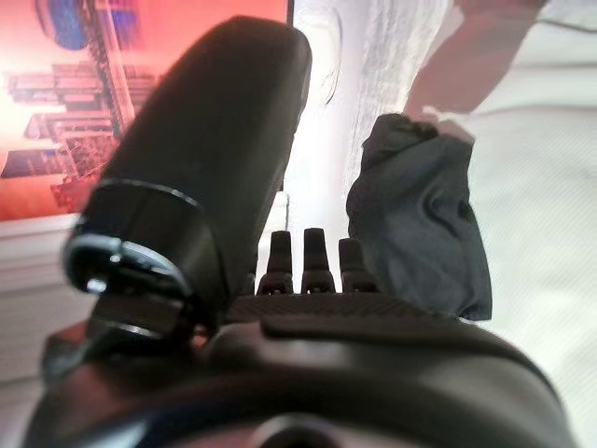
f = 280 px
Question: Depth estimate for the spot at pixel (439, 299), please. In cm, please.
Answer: About 33.8cm.

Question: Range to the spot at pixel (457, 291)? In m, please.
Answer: About 0.327m.

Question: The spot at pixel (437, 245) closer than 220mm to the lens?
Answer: no

